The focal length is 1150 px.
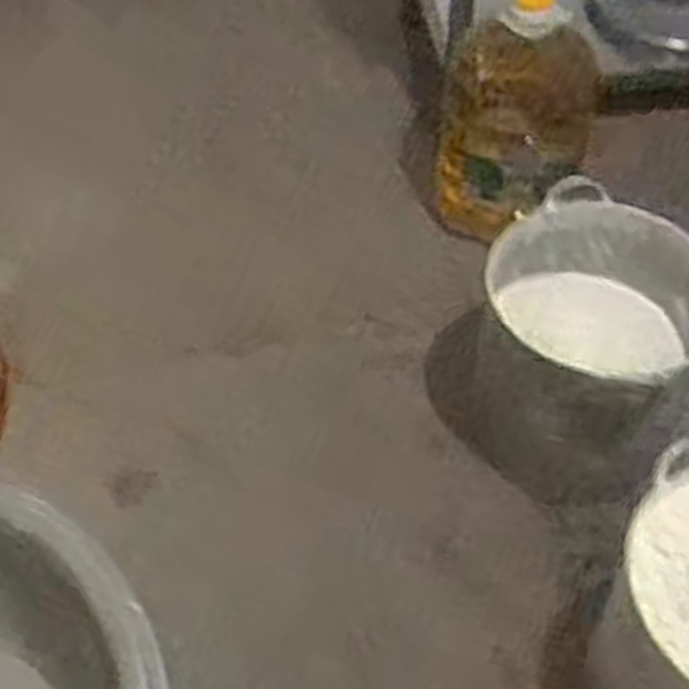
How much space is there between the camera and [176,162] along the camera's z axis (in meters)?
2.181

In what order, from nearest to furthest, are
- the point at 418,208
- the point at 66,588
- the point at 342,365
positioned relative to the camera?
the point at 66,588 < the point at 342,365 < the point at 418,208

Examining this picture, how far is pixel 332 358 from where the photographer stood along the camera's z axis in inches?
70.07

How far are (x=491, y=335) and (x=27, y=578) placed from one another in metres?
0.710

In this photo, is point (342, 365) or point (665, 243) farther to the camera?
point (342, 365)

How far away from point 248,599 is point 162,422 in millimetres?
293

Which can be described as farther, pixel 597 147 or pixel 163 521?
pixel 597 147

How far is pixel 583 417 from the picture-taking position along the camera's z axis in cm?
153.7

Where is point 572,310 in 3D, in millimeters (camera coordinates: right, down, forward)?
(311, -46, 1577)

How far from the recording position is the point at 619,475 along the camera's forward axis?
1591 millimetres

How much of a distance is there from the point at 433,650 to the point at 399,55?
1.322 meters

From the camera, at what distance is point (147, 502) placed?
166.8cm

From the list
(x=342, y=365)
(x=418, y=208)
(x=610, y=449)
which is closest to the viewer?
(x=610, y=449)

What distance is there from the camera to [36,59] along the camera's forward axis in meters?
2.414

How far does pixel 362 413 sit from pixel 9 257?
970 millimetres

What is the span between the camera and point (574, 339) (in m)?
1.518

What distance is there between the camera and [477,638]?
63.81 inches

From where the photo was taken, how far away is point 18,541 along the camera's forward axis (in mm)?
994

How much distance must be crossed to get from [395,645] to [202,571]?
0.965 ft

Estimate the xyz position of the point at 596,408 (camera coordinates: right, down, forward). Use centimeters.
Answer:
(32.8, 8.4, 151.4)

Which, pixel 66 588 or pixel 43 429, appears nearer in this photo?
pixel 66 588

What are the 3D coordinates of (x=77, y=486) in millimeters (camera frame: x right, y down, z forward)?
(-388, 206, 1645)

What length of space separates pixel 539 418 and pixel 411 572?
0.298 m
